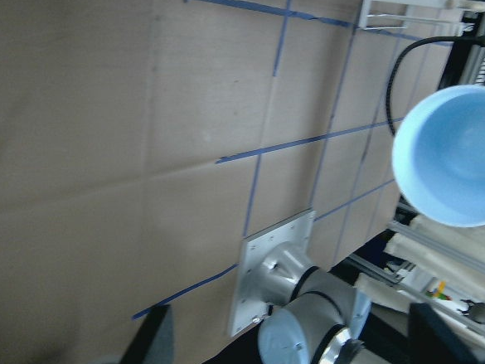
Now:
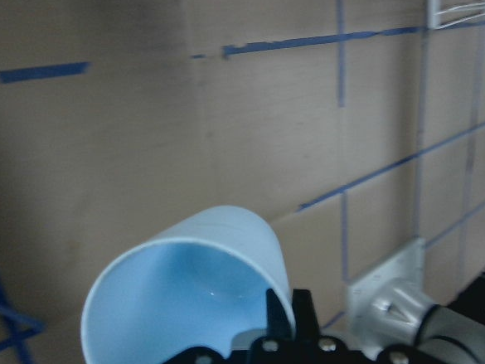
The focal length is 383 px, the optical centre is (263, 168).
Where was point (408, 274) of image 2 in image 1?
[296, 240]
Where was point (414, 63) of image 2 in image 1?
[340, 54]
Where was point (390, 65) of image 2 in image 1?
[320, 51]
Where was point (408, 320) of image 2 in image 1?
[290, 276]
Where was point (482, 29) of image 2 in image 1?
[398, 41]
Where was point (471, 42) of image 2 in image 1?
[387, 50]
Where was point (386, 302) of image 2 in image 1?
[274, 261]
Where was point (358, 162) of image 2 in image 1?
[277, 131]
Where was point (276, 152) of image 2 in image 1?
[210, 103]
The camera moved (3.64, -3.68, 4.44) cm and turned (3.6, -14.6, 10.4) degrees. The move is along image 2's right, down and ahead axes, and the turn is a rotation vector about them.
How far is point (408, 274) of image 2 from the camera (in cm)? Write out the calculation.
Same point in image 1: (296, 240)
Lens distortion: small
Without the rotation = (296, 240) rotated by (-3.6, 14.6, -10.4) degrees = (416, 253)
Shift in y = 253 - 274 = -21 px
Pixels from centre = 253 - 168 = 85 px
Depth = (focal length * move down - pixels from centre * move ahead) / shift = (383 * (-3.68) - 85 * 4.44) / (-21) = (-1409.44 - 377.4) / (-21) = -1786.84 / (-21) = 85.1 cm
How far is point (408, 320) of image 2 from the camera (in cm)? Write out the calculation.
Same point in image 1: (290, 276)
Lens distortion: small
Without the rotation = (290, 276) rotated by (-3.6, 14.6, -10.4) degrees = (417, 293)
Shift in y = 293 - 320 = -27 px
Pixels from centre = 293 - 168 = 125 px
Depth = (focal length * move down - pixels from centre * move ahead) / shift = (383 * (-3.68) - 125 * 4.44) / (-27) = (-1409.44 - 555) / (-27) = -1964.44 / (-27) = 72.8 cm
